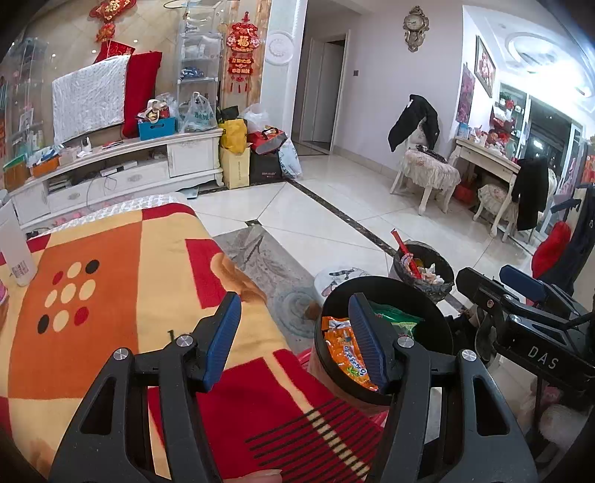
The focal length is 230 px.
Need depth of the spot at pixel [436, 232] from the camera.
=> I'd estimate 163.7 centimetres.
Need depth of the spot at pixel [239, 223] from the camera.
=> I'd estimate 144.2 centimetres.
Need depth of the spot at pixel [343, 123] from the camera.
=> I'd estimate 310.1 centimetres.
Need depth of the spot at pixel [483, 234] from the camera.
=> I'd estimate 175.7 centimetres.
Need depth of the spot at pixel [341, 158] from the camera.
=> I'd estimate 317.4 centimetres.
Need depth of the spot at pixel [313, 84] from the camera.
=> I'd estimate 294.9 centimetres.
